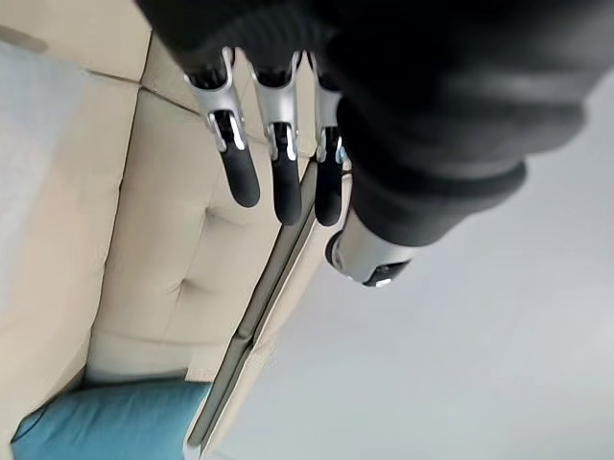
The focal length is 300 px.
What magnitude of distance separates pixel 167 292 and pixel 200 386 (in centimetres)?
32.0

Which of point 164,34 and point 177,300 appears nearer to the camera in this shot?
point 164,34

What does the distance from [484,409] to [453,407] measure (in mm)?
95

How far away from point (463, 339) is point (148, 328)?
87.9cm

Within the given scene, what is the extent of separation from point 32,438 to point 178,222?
0.61 metres

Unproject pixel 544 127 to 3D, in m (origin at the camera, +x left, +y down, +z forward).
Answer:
(-0.040, -0.021, 0.052)

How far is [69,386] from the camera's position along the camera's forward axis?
78.5 centimetres

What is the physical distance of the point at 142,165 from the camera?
604 mm

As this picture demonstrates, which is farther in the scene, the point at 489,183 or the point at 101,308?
the point at 101,308

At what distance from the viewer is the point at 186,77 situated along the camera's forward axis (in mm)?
118

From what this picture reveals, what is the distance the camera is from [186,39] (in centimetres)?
6.8

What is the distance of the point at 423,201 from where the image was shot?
0.07 metres

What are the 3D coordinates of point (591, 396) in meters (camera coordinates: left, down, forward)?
(-0.831, 0.447, 0.892)

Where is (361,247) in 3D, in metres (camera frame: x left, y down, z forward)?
(-0.014, 0.000, 0.089)

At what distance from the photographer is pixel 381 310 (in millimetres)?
879

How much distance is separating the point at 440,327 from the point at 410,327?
0.283 feet

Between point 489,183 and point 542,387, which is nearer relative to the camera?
point 489,183

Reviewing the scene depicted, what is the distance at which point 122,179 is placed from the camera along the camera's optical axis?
2.029ft

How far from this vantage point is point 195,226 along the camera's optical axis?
0.69m

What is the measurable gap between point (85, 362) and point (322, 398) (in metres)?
0.69

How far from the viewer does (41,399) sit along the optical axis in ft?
2.26
